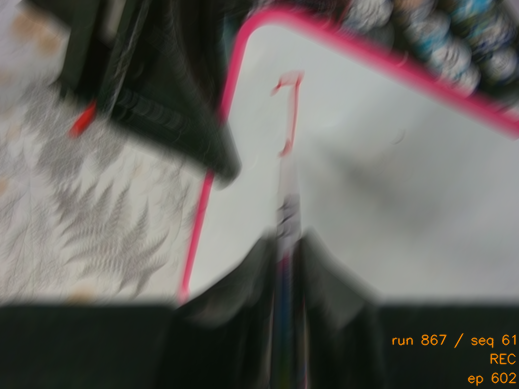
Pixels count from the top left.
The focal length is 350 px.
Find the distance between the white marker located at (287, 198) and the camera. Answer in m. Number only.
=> 0.151
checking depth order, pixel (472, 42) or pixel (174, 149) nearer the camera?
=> pixel (174, 149)
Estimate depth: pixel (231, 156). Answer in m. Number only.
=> 0.216
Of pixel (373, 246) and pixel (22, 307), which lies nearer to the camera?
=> pixel (22, 307)
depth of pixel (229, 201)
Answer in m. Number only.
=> 0.243
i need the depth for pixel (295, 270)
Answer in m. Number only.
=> 0.124
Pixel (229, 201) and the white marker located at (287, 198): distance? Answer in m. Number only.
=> 0.098
